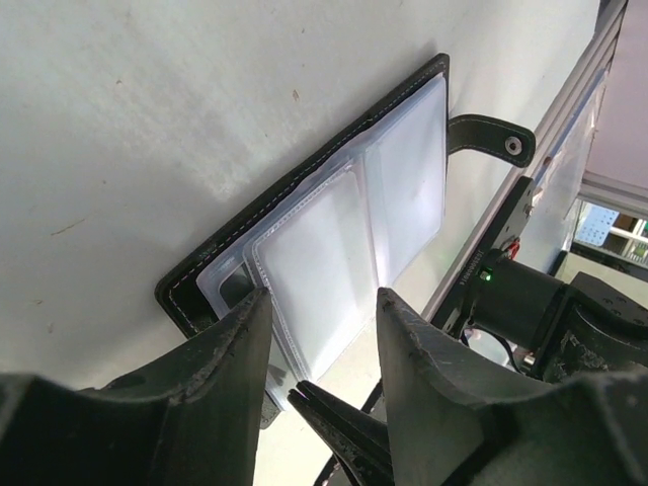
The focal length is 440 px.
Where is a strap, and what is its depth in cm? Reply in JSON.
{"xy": [490, 136], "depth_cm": 22.4}
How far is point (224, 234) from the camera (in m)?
0.136
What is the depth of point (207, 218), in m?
0.131
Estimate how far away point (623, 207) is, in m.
0.625
